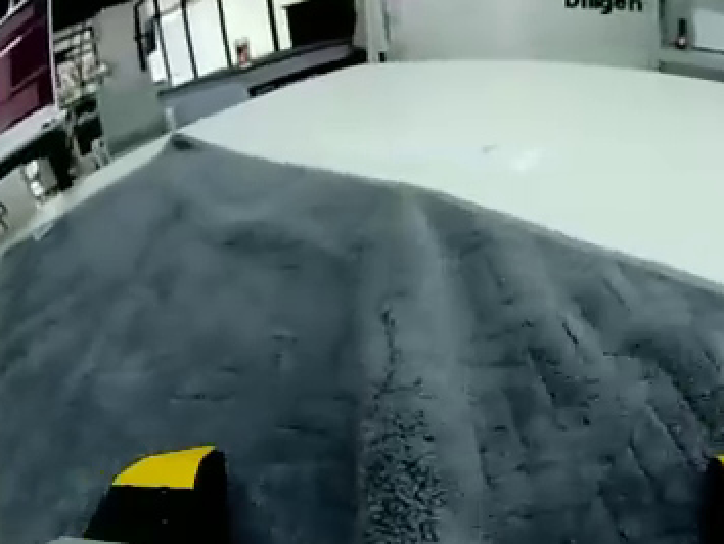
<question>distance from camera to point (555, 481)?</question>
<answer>roughly 10.1 centimetres</answer>
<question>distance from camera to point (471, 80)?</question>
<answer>roughly 65.2 centimetres</answer>
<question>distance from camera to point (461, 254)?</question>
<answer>roughly 19.5 centimetres</answer>
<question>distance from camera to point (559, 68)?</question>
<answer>roughly 69.6 centimetres</answer>
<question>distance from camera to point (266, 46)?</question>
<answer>roughly 434.2 centimetres</answer>
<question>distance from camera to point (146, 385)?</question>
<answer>roughly 17.3 centimetres</answer>
